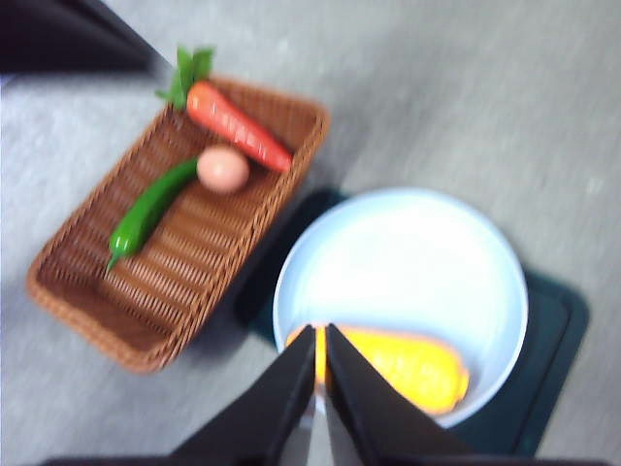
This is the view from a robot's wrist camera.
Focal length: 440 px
distance from camera to the basket @ 116,291, in cm? Say it as you would aloud. Forty-four centimetres
what depth is the spot at pixel 506,190 at
(in cm) Say it as you would aloud. Forty-two centimetres
Which one is closer to the lens, the spot at pixel 301,69 or the plate @ 407,252, in this image? The plate @ 407,252
What depth does the camera see the green pepper @ 146,211 at, in cm? Say it as you would aloud. Forty-five centimetres
Compute the depth of the spot at pixel 604,189 in camera coordinates. (in cm) Say it as you would aloud. Thirty-nine centimetres
The spot at pixel 557,353 further away than the spot at pixel 435,255? Reply YES or NO. NO
